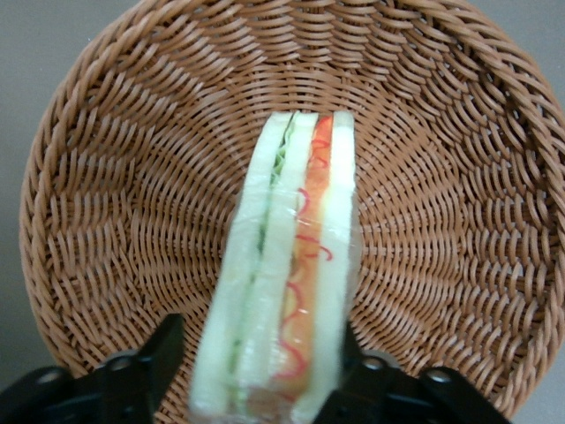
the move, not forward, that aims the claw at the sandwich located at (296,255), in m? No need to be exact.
0.02 m right, then 0.04 m up.
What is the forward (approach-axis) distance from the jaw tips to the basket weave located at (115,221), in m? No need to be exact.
About 0.06 m.
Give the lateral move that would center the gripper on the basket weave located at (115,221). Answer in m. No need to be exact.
0.10 m left.
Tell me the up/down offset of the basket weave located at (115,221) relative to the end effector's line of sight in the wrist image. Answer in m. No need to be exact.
0.04 m up.
